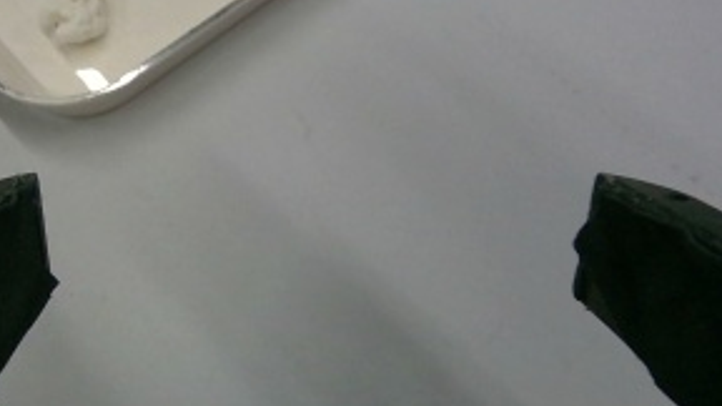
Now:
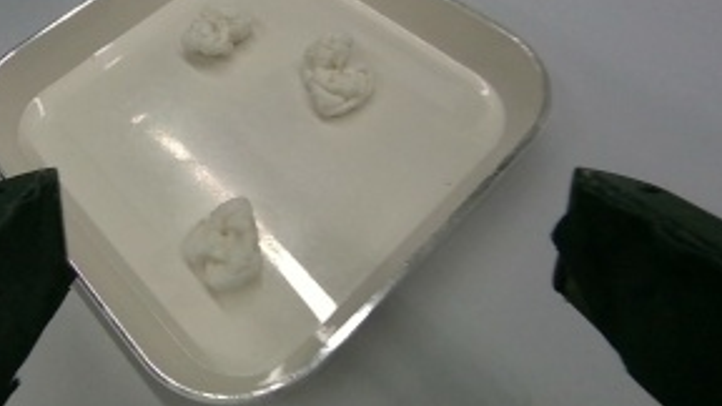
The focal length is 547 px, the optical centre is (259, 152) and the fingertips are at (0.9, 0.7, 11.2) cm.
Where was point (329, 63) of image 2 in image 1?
out of view
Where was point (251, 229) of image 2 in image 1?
out of view
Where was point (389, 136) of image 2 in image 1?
out of view
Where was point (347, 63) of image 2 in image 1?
out of view
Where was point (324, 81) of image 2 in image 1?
out of view
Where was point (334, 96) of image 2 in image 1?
out of view
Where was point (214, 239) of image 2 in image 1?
[64, 1]
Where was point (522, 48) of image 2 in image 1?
out of view
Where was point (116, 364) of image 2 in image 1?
out of view
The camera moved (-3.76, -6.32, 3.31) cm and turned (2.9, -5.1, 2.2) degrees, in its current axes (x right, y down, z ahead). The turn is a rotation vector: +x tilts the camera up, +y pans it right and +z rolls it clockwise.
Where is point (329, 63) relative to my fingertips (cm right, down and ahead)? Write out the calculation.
In image 1: out of view, so can't triangulate
Depth by eye ~ 18.3 cm
Right of the camera = (x - centre x) * depth / focal length = (329 - 259) * 18.3 / 547 = 2.3 cm
Down from the camera = (y - centre y) * depth / focal length = (63 - 152) * 18.3 / 547 = -3.0 cm
Offset = (right, down, depth) - fingertips = (2.3, -3.0, 18.3) - (0.9, 0.7, 11.2) = (1.4, -3.7, 7.1) cm
If I closed now, would that point be between the fingertips? no
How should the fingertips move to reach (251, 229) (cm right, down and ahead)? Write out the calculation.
In image 1: out of view, so can't triangulate
Depth by eye ~ 16.2 cm
Right of the camera = (x - centre x) * depth / focal length = (251 - 259) * 16.2 / 547 = -0.2 cm
Down from the camera = (y - centre y) * depth / focal length = (229 - 152) * 16.2 / 547 = 2.3 cm
Offset = (right, down, depth) - fingertips = (-0.2, 2.3, 16.2) - (0.9, 0.7, 11.2) = (-1.1, 1.6, 5.0) cm
If I closed now, would that point be between the fingertips? no
